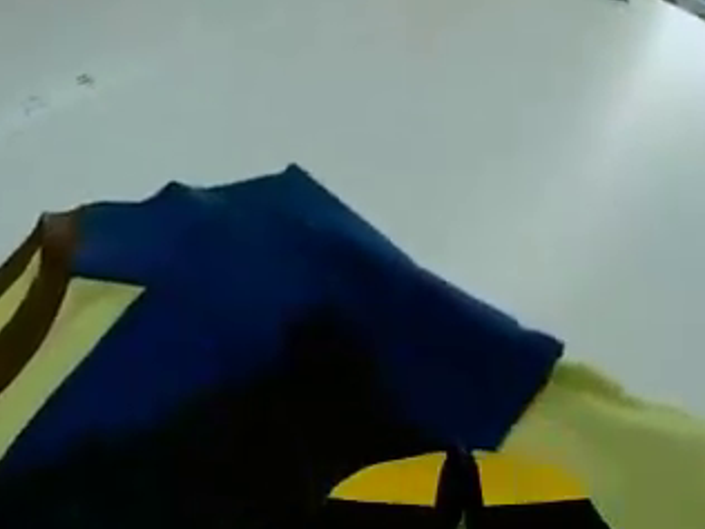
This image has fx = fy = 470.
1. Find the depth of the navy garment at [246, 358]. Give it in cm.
15.0 cm
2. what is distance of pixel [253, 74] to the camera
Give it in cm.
30.0 cm
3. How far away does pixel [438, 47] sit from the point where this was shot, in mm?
373 mm
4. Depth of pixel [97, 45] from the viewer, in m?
0.329 m
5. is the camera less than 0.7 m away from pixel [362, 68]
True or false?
true
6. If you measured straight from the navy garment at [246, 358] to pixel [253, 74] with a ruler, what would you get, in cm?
22.0 cm
